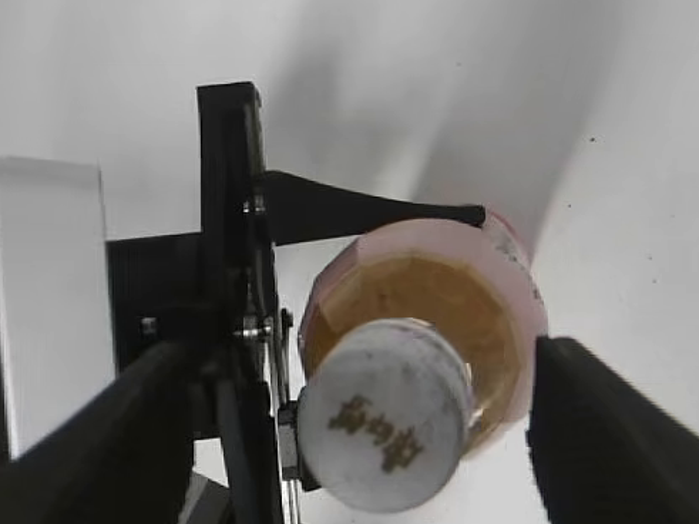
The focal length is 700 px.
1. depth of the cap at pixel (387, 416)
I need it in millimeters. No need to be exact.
approximately 116mm
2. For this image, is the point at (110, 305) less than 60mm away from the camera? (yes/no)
no
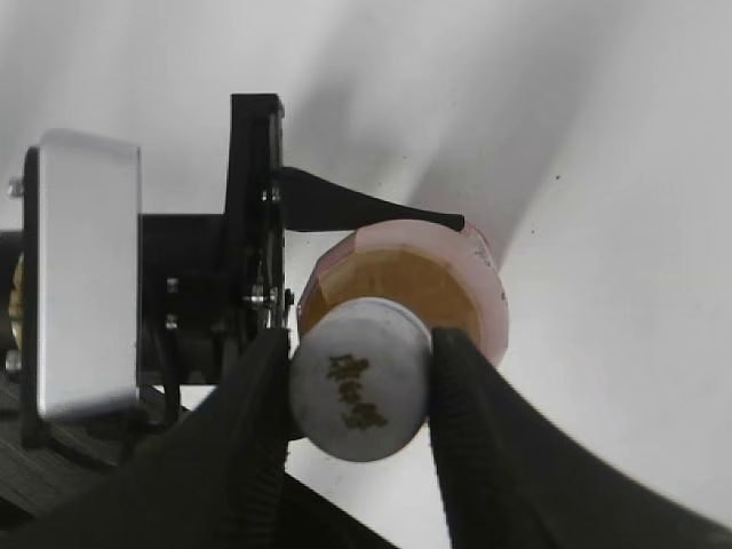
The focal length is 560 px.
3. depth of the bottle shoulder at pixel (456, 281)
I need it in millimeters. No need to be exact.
approximately 148mm
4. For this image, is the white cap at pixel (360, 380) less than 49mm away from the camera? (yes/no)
no
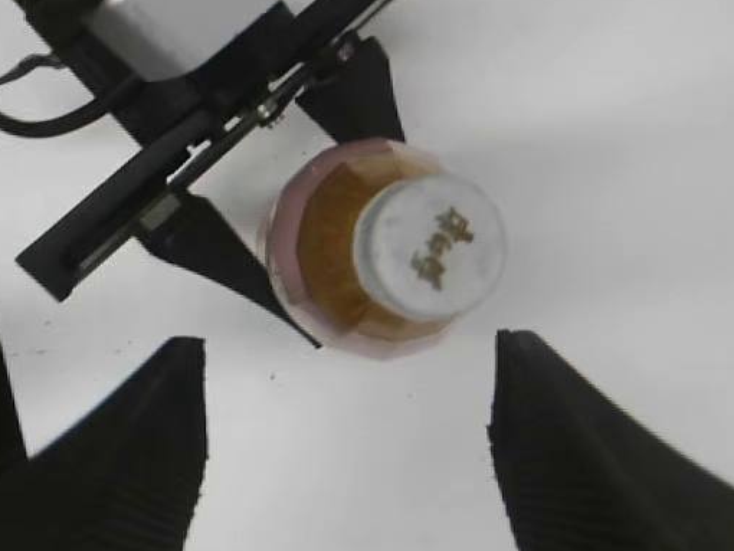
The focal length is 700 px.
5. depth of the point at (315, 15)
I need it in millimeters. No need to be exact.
approximately 223mm
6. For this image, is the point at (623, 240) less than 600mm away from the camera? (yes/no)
yes
